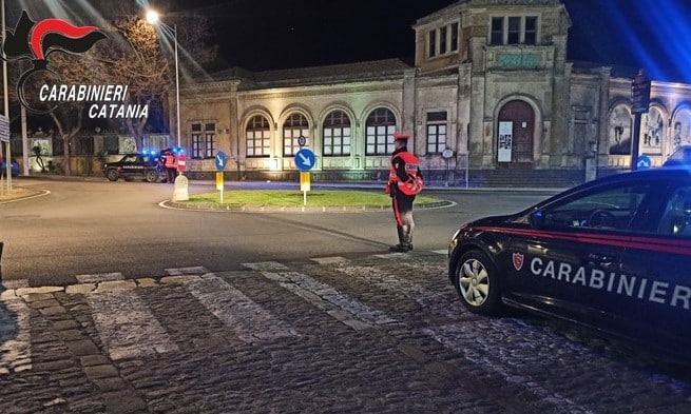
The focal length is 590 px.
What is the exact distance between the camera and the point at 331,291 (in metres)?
7.15

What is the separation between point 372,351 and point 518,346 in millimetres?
1298

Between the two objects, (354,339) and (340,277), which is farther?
(340,277)

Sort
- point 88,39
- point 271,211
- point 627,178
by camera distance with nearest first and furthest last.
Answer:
point 627,178 < point 271,211 < point 88,39

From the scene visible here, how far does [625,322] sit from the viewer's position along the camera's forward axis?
14.9ft

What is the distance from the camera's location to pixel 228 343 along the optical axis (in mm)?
5184

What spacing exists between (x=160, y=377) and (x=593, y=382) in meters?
3.22

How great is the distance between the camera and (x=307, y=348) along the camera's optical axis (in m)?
5.08

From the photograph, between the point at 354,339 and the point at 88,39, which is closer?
the point at 354,339

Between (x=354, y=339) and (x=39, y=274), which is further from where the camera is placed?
(x=39, y=274)

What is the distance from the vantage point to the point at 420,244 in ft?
36.0

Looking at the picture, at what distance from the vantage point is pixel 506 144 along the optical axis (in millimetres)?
32719

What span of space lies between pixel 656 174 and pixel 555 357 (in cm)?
170

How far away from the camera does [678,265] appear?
4.08 metres

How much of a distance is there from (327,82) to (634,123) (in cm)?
2752

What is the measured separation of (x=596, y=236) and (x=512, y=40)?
3032 cm

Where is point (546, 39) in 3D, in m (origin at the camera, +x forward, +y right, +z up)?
(32.28, 11.08, 9.22)

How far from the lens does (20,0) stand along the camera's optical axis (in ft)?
109

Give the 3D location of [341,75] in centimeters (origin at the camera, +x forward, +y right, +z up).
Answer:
(3816, -27, 857)

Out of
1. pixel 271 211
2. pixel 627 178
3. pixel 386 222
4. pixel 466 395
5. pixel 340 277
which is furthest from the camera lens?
pixel 271 211

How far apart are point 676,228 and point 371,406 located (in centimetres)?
266

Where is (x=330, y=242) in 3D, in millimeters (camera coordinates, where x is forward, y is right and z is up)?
(11078, -279, -677)

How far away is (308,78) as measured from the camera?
37656 mm
